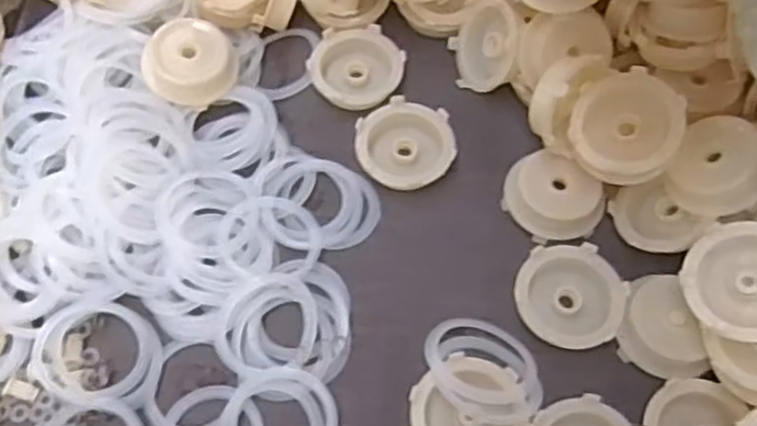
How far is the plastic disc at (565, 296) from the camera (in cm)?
38.5
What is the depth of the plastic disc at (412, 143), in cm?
42.7
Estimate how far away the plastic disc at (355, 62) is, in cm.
44.9
